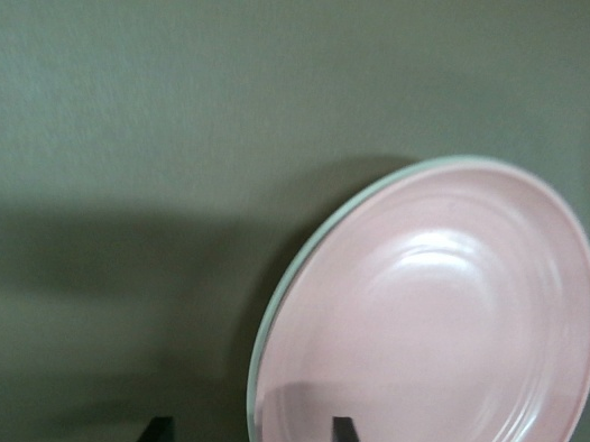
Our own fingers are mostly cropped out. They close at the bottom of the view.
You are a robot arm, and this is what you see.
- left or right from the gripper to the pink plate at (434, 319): right
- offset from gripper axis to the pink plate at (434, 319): right: 8.7 cm / up: 3.5 cm
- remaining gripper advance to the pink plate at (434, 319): 5.5 cm
